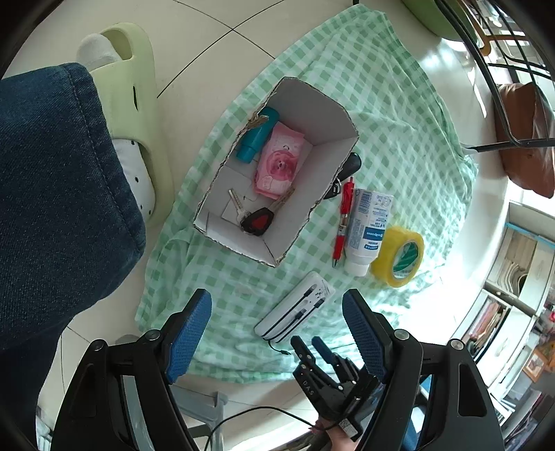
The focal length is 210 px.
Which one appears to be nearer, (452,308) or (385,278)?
(385,278)

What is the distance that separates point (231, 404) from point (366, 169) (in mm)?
612

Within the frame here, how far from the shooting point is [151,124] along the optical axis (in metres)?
0.170

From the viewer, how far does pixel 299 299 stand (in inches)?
13.15

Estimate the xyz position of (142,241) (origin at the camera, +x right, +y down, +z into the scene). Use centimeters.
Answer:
(-10.3, 0.6, 14.1)

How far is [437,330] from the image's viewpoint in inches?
26.14

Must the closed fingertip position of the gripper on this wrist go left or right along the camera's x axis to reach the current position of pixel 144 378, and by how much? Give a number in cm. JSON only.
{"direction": "left", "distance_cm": 4.4}

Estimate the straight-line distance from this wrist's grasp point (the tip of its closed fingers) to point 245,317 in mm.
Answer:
224

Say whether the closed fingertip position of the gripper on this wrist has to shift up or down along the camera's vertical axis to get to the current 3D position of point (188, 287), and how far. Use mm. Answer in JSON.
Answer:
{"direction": "down", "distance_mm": 39}

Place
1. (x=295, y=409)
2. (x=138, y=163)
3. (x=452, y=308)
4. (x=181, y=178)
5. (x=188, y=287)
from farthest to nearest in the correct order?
(x=452, y=308) > (x=295, y=409) > (x=188, y=287) > (x=181, y=178) > (x=138, y=163)

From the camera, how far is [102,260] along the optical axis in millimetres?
107

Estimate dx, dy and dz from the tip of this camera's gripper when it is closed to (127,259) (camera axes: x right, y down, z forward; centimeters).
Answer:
(-11.1, -1.6, 0.1)

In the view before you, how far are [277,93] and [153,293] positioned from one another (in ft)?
1.003

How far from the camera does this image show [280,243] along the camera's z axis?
0.751ft

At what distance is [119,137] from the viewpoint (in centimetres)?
13.1

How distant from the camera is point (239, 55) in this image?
215 mm

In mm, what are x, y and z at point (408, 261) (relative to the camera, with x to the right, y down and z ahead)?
(275, 56, 385)

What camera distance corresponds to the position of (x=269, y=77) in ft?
0.773

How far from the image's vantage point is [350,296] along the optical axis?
103mm

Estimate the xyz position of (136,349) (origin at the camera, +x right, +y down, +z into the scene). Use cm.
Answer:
(-5.5, 4.5, 6.2)

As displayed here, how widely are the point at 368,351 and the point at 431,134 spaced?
458mm

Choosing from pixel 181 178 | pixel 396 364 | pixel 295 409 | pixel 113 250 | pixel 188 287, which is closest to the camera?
pixel 396 364

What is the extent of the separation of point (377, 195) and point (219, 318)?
30.4 centimetres

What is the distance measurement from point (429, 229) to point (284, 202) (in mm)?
378

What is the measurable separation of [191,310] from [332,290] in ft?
1.021

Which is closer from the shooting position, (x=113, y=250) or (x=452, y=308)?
(x=113, y=250)

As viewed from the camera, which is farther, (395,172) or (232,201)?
(395,172)
